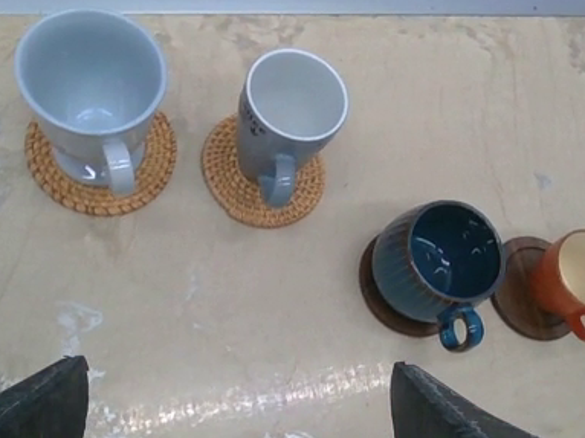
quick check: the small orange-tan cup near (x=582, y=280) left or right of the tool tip Right.
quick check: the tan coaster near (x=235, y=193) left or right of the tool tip Left.
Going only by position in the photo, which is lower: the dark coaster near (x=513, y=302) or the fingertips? The fingertips.
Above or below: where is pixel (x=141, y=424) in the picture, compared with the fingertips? Below.
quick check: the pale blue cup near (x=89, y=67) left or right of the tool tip Left.
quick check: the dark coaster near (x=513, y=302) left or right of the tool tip Right.
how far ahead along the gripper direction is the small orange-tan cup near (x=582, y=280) 20.9 centimetres.
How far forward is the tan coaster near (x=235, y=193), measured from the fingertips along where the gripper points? 26.9 centimetres.
